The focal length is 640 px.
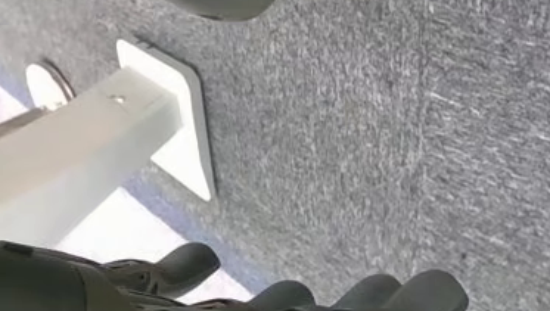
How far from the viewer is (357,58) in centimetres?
89.8

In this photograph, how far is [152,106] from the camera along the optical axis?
126.8cm

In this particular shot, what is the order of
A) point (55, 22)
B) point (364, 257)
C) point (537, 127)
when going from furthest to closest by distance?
point (55, 22) > point (364, 257) > point (537, 127)

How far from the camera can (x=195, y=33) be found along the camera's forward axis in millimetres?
1189

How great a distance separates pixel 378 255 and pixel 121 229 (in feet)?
3.791

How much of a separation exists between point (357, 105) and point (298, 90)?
0.416 feet

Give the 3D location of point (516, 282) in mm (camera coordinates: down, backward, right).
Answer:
(172, -867, 329)

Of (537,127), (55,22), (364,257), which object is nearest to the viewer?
(537,127)

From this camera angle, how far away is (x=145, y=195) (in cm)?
173.0

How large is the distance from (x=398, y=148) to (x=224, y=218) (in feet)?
2.039

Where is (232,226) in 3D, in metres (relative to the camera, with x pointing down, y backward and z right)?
(0.157, -1.435, -0.096)

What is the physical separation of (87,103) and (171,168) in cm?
26.3

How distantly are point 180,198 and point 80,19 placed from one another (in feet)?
1.659

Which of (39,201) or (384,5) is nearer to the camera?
(384,5)

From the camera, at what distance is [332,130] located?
1017 millimetres

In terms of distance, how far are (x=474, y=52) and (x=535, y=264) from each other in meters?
0.294

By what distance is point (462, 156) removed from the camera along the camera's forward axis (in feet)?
2.736

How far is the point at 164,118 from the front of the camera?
1.280m

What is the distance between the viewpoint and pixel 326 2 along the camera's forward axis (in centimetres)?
89.0

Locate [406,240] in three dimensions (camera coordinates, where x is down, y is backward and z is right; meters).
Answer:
(0.134, -1.005, 0.207)

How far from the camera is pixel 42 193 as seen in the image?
1.139m

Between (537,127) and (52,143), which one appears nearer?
(537,127)

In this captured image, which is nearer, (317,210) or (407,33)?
(407,33)
